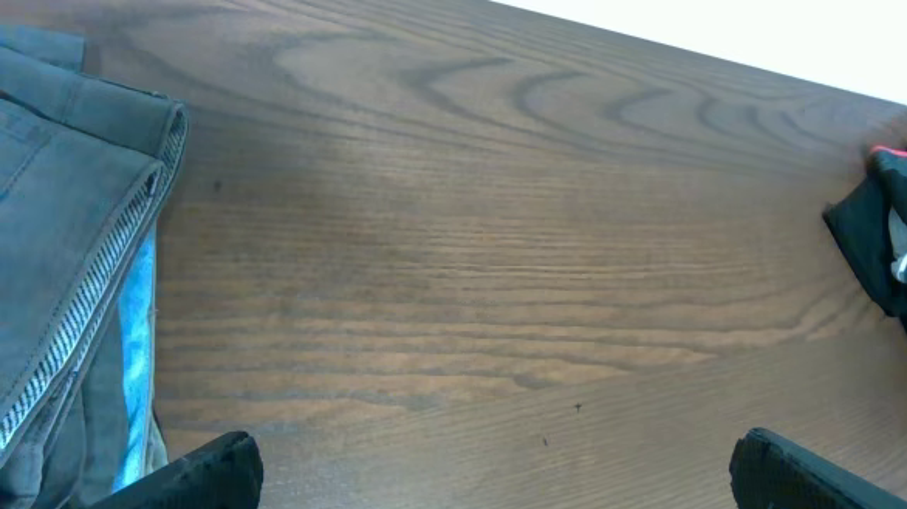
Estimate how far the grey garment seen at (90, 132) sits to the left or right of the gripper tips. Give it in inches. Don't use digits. Left: seven inches
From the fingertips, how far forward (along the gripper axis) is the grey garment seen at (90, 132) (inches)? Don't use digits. Seven inches
